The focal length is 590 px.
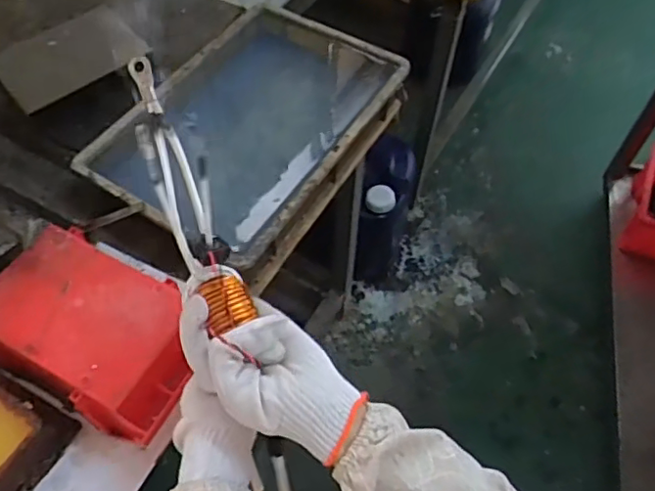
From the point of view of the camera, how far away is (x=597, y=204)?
2136 millimetres

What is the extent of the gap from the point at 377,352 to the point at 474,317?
1.028 feet

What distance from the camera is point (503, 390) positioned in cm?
156.4

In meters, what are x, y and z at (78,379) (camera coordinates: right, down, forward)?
(-0.241, 0.129, 0.566)

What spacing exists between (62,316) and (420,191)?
147.5 cm

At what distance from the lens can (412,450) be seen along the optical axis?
0.41 m

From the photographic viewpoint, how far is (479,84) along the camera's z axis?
2.21m

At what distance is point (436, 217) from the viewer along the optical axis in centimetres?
196.0

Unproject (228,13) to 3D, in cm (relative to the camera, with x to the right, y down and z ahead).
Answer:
(-18.4, -43.3, 109.5)

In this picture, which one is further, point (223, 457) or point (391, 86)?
point (391, 86)

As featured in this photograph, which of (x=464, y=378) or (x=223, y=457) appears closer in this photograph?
(x=223, y=457)

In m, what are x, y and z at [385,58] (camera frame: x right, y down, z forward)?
(0.091, -0.297, 0.930)

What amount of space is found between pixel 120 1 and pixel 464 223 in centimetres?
125.5

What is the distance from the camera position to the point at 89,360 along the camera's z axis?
0.58 m

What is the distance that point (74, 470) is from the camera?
0.63 m

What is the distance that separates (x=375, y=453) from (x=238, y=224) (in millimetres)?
437

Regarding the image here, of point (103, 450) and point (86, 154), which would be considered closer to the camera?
point (103, 450)

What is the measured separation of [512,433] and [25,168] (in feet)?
4.18

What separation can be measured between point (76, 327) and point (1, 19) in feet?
2.67

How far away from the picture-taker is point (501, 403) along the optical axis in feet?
5.09

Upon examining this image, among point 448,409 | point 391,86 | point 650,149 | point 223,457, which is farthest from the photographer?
point 650,149

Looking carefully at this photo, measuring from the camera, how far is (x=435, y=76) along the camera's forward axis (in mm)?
1482

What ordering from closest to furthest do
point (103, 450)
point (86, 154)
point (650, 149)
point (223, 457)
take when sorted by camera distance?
point (223, 457) → point (103, 450) → point (86, 154) → point (650, 149)
